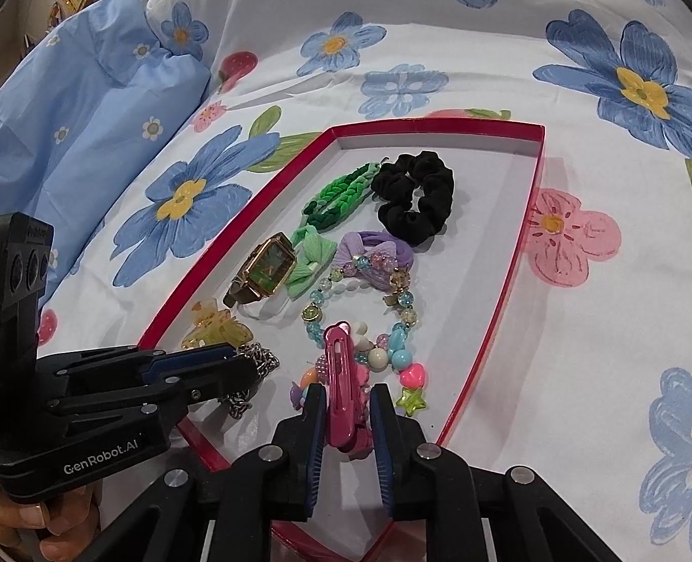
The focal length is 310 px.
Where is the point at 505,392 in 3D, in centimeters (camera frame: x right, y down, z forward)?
(7.0, 4.7, 11.8)

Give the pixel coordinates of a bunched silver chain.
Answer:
(263, 363)

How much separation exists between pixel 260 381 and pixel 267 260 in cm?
7.2

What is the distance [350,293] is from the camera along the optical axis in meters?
0.182

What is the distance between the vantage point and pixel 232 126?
0.430 m

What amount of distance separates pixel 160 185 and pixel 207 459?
446mm

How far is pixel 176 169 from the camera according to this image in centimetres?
42.7

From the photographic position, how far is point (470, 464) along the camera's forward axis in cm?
10.5

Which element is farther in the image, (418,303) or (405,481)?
(418,303)

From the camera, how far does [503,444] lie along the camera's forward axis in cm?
10.6

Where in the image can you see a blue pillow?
(72, 102)

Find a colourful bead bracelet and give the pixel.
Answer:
(403,365)

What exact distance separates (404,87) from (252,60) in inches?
13.82

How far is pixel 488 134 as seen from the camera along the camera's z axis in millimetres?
214

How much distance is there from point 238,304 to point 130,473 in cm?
14.8

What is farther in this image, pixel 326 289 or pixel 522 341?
pixel 326 289

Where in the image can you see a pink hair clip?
(341, 370)

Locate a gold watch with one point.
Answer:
(268, 268)

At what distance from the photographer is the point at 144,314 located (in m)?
0.247

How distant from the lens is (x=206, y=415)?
164 mm

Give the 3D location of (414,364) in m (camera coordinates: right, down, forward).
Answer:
(0.032, 0.038, 0.137)

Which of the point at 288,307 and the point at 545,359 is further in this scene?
the point at 288,307

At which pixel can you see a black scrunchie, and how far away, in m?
(416, 199), 0.193 m
